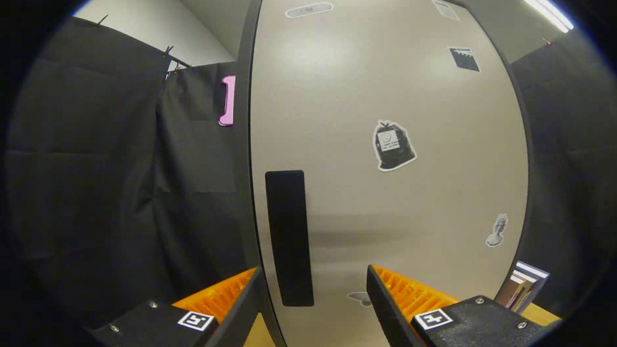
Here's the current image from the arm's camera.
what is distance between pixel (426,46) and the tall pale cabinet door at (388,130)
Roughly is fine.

142 millimetres

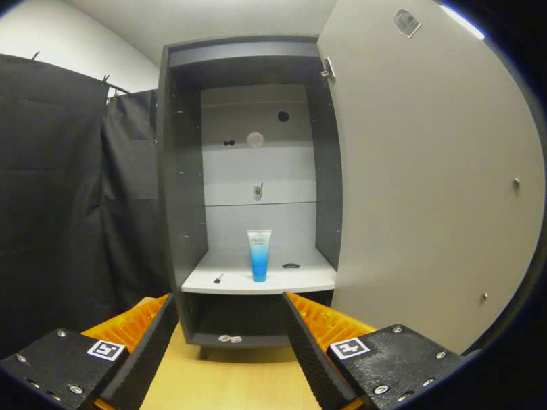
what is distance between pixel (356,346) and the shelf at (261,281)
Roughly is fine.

408 millimetres

